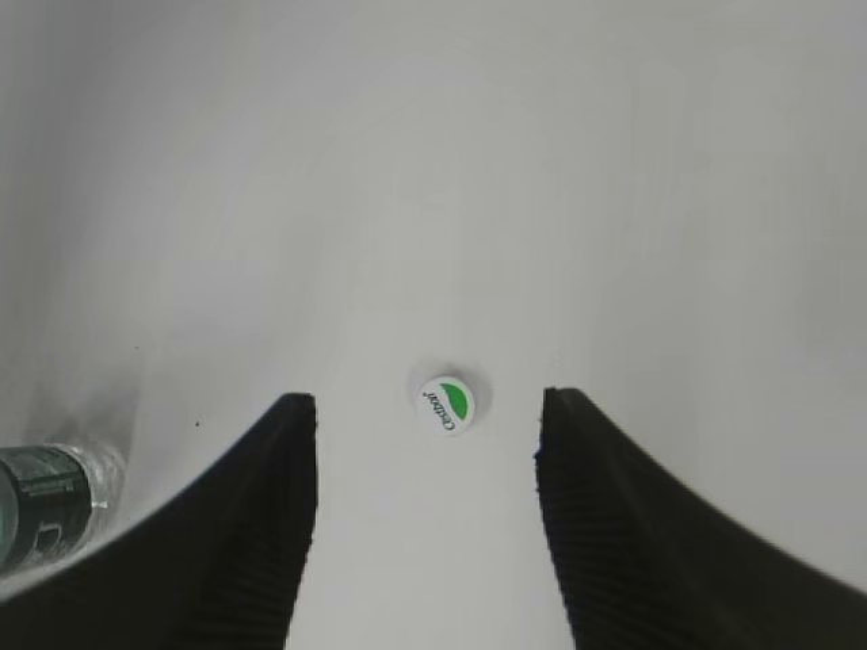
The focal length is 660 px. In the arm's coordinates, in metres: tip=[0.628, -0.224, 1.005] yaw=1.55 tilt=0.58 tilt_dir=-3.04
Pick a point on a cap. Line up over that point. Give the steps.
Cap: pixel (446, 401)
Going straight down, the gripper lands at: (456, 411)
Offset right in the picture ≈ -0.005 m
Offset up in the picture ≈ 0.005 m
Picture right, in the arm's axes = (cos(yaw), sin(yaw)) = (cos(1.55), sin(1.55)) = (0.021, 1.000)
Picture up, in the arm's axes = (-sin(yaw), cos(yaw)) = (-1.000, 0.021)
Move = offset right × picture right + offset up × picture up = -0.005 × (0.021, 1.000) + 0.005 × (-1.000, 0.021) = (-0.005, -0.005) m
New position = tip + move = (0.628, -0.224) + (-0.005, -0.005) = (0.623, -0.229) m
Distance to move = √((-0.005)² + (-0.005)²) = 0.007 m
Lined up before moving (within 0.02 m)? 0.007 < 0.02, so yes
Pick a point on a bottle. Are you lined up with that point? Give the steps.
Bottle: pixel (48, 503)
Going straight down, the gripper lands at: (456, 411)
Offset right in the picture ≈ -0.178 m
Offset up in the picture ≈ -0.038 m
Picture right, in the arm's axes = (cos(yaw), sin(yaw)) = (cos(1.55), sin(1.55)) = (0.021, 1.000)
Picture up, in the arm's axes = (-sin(yaw), cos(yaw)) = (-1.000, 0.021)
Move = offset right × picture right + offset up × picture up = -0.178 × (0.021, 1.000) + (-0.038) × (-1.000, 0.021) = (0.034, -0.179) m
New position = tip + move = (0.628, -0.224) + (0.034, -0.179) = (0.662, -0.403) m
Distance to move = √(0.034² + (-0.179)²) = 0.182 m
Lined up (within 0.02 m)? 0.182 ≥ 0.02, so no
